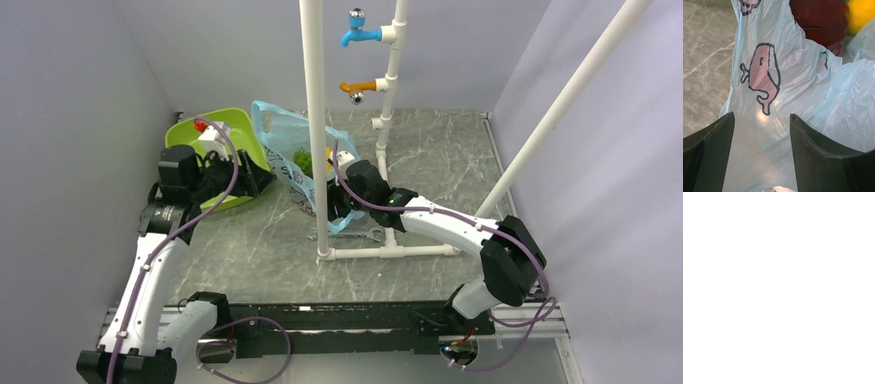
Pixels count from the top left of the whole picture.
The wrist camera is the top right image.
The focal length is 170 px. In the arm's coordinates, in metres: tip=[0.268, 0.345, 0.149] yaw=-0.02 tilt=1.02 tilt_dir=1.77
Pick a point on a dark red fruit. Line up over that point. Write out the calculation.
Dark red fruit: pixel (818, 18)
Where the gripper would land: (762, 116)
Error right in the image ≈ 0.049 m
Error up in the image ≈ 0.113 m
Image right, in the arm's axes = (cos(yaw), sin(yaw)) = (cos(-0.02), sin(-0.02)) = (1.000, -0.020)
Image up, in the arm's axes = (-sin(yaw), cos(yaw)) = (0.020, 1.000)
Move = error right × image right + error up × image up = 0.049 × (1.000, -0.020) + 0.113 × (0.020, 1.000) = (0.051, 0.112) m
New position = tip + move = (0.268, 0.345) + (0.051, 0.112) = (0.319, 0.457) m
Distance to move = √(0.051² + 0.112²) = 0.123 m
Lined up already (within 0.02 m)? 0.123 ≥ 0.02, so no
